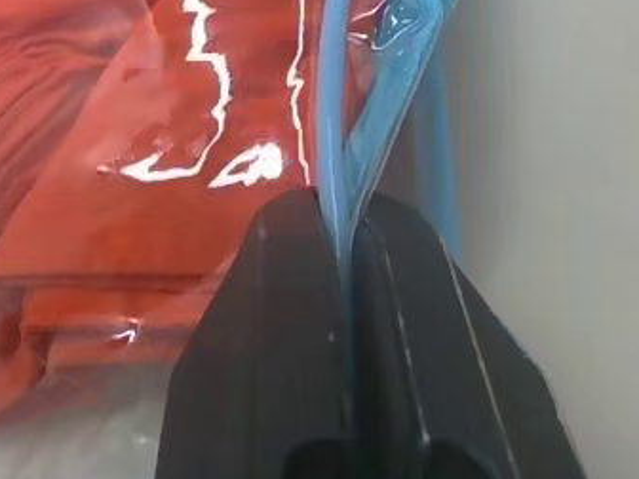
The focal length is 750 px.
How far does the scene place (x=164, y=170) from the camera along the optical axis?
11.1cm

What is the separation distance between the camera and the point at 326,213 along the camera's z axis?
0.274 ft

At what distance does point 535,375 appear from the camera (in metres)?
0.067

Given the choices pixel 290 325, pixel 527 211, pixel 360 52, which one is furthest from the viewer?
pixel 527 211

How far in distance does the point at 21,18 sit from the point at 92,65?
23mm

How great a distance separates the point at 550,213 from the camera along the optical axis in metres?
0.132

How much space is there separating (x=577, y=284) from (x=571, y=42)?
0.145 feet

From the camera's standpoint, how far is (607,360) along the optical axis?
12.4 centimetres

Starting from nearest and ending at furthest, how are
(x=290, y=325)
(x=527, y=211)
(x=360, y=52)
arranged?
1. (x=290, y=325)
2. (x=360, y=52)
3. (x=527, y=211)

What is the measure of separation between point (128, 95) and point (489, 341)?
2.97 inches

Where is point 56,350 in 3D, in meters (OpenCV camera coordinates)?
(-0.042, 0.017, 0.118)

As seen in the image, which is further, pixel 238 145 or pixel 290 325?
pixel 238 145

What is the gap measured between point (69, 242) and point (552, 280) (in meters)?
0.079

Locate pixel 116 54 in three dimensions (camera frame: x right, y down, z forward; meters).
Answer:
(-0.036, -0.032, 0.127)

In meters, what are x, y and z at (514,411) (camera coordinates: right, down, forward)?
(0.016, 0.014, 0.064)

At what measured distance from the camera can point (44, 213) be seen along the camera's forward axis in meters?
0.116

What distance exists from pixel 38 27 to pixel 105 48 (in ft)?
0.056

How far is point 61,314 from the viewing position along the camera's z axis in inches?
4.51

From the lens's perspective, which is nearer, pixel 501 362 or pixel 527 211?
pixel 501 362

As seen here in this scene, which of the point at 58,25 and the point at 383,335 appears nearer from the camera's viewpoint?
the point at 383,335

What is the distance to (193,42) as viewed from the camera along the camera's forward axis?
0.380 ft

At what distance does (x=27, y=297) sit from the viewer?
11.8 cm

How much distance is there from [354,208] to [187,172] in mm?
34
